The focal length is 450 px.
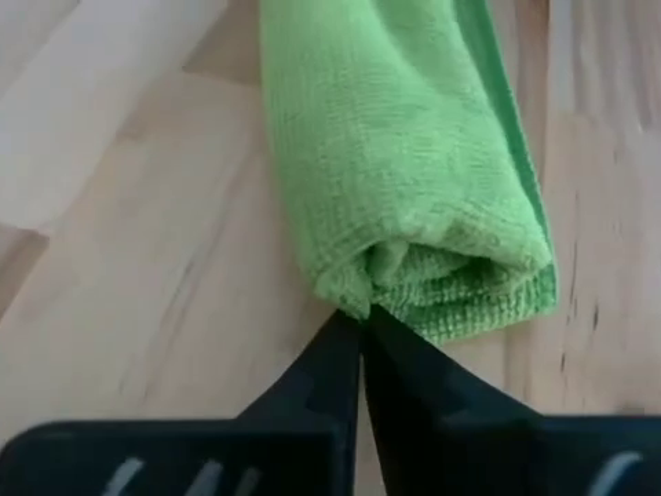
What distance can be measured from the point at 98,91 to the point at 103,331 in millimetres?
79

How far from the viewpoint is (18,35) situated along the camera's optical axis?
0.146m

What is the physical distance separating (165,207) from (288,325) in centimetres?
4.7

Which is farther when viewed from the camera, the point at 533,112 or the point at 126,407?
the point at 533,112

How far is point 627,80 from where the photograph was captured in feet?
0.491

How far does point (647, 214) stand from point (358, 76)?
88mm

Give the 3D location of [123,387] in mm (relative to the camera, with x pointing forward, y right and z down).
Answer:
(97, -46, 31)

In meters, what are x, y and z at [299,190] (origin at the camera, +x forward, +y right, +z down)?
(0.105, -0.007, -0.013)

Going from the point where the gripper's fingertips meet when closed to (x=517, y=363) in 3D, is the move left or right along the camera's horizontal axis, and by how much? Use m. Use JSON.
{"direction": "right", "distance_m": 0.036}

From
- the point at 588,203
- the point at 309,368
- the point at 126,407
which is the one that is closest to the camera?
the point at 309,368

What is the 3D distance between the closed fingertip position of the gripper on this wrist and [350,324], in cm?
1.5

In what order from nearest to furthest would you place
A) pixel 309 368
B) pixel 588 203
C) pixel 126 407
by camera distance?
pixel 309 368
pixel 126 407
pixel 588 203

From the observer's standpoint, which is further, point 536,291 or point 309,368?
point 536,291

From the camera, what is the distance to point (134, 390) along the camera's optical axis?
97 mm

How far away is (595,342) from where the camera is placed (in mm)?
107

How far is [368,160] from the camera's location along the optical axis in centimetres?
9.9

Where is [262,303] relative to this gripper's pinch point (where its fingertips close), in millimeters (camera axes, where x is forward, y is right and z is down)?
(-3, -24, -6)

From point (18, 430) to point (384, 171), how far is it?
9.6 cm

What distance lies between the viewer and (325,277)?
96 millimetres

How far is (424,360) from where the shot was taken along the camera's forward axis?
76 mm

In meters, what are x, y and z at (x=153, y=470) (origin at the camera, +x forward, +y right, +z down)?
(0.035, -0.014, 0.018)

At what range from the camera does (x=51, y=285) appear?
106mm

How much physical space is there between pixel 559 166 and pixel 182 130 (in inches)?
4.38

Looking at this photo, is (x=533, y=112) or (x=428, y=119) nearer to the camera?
(x=428, y=119)

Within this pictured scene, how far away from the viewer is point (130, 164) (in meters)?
0.125

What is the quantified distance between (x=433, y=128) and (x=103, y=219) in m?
0.087

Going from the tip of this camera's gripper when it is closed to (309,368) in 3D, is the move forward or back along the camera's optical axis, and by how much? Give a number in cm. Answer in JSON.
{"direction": "back", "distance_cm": 3.7}
